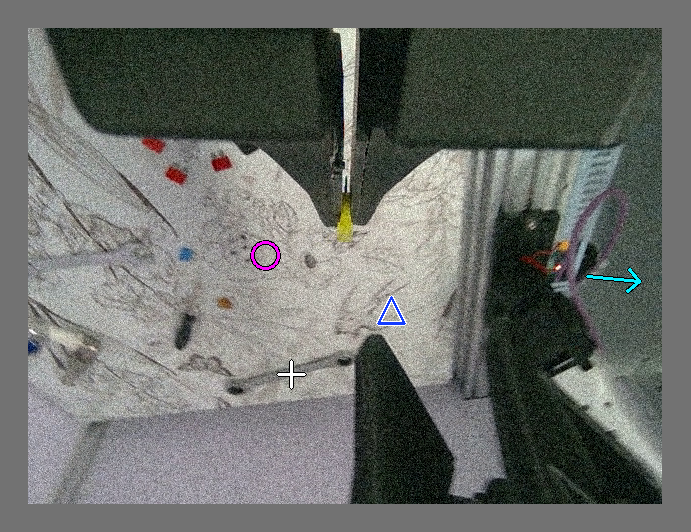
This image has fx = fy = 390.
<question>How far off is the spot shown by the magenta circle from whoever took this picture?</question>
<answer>47.9 cm</answer>
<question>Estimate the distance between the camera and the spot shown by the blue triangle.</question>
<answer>55.5 cm</answer>
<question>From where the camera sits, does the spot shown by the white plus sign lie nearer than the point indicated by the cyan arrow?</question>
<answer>nope</answer>
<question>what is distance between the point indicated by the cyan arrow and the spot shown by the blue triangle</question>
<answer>34.1 cm</answer>
